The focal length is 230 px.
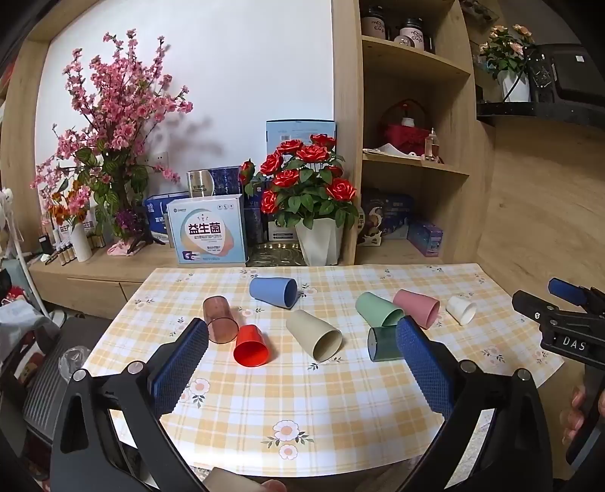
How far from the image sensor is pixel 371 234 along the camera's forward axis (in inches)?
36.08

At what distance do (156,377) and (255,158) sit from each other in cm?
98.1

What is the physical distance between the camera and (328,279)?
0.672 meters

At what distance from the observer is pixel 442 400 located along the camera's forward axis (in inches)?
2.37

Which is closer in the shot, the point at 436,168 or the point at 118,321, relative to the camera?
the point at 118,321

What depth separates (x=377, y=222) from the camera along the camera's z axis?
2.939 feet

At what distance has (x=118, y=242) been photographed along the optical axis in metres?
0.926

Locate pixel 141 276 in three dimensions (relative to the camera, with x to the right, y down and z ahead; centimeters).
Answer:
(-59.8, 9.5, 72.1)

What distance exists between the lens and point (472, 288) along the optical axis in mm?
595

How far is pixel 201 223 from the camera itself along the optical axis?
744mm

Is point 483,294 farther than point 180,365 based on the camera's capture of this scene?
Yes

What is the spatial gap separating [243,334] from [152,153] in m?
0.997

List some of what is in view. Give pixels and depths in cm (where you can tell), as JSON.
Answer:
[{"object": "pink cup", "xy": [416, 307], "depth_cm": 46.2}, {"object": "blue cup", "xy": [273, 291], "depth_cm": 52.7}, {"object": "red rose pot", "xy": [320, 242], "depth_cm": 71.7}, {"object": "small white cup", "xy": [461, 309], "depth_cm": 44.6}, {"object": "dark teal cup", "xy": [382, 343], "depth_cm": 37.2}, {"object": "clear brown cup", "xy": [219, 320]}]

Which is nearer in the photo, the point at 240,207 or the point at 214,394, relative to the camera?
the point at 214,394

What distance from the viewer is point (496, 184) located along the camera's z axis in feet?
1.934

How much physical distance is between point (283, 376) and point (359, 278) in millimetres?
389

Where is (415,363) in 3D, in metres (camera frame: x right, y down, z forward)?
(0.051, 0.050, 0.087)

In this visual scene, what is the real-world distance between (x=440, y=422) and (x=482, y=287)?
1.754 feet
